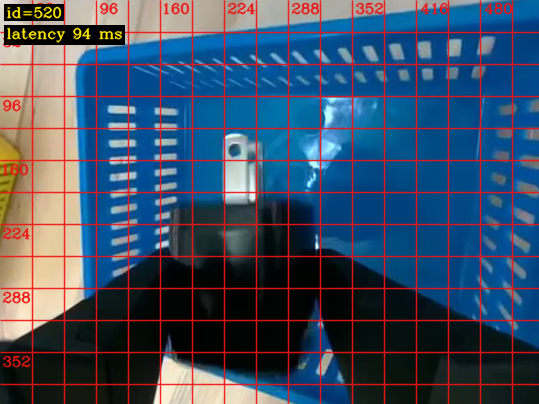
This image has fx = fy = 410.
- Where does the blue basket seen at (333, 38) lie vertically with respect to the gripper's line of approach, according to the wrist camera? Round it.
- 6 cm up
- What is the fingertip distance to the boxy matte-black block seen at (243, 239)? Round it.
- 2 cm
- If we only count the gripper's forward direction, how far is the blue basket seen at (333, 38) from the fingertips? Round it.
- 2 cm
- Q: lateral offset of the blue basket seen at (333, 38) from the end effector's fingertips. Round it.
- 2 cm right
